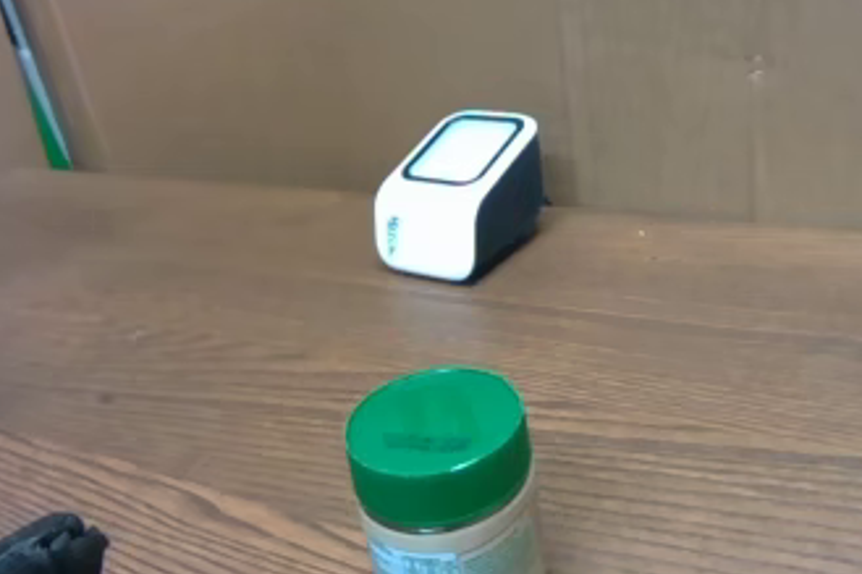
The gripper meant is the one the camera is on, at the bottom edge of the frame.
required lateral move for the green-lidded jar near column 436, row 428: left
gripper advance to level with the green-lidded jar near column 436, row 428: 18 cm
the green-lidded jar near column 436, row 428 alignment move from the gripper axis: 4 cm left / 11 cm down
